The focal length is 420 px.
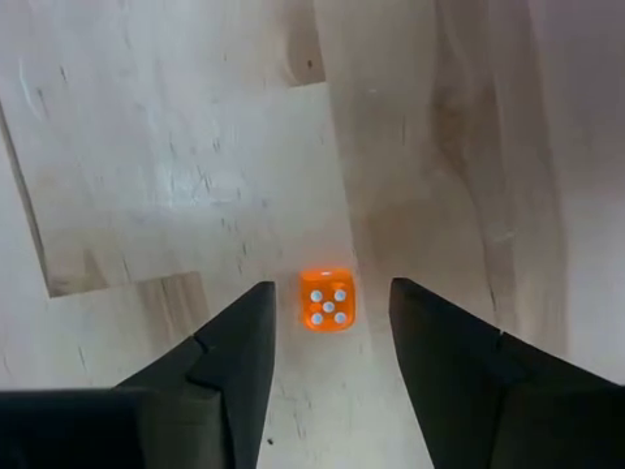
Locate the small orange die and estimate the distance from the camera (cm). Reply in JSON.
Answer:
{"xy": [328, 298], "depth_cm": 11.6}

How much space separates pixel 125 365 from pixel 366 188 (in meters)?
0.085

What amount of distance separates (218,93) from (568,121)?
0.094 m

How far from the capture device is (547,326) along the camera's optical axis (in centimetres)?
12.5

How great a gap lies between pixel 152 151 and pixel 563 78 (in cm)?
11.1

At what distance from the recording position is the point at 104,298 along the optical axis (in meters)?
0.117

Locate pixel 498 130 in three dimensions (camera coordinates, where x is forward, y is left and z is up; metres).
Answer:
(0.116, -0.050, 0.028)

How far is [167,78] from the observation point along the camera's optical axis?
4.31 inches

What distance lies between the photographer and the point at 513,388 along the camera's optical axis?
58 millimetres

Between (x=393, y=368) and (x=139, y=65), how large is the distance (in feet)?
0.356

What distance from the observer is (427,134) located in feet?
0.377

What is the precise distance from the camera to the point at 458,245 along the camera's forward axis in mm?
120

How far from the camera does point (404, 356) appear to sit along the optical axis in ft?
0.316

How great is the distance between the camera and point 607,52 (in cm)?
11.4

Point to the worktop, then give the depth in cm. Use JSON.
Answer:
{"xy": [147, 170], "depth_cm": 11.3}

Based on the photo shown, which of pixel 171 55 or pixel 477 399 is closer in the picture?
pixel 477 399

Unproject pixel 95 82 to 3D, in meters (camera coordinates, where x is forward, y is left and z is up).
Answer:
(0.109, 0.057, 0.040)

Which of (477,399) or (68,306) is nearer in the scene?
(477,399)
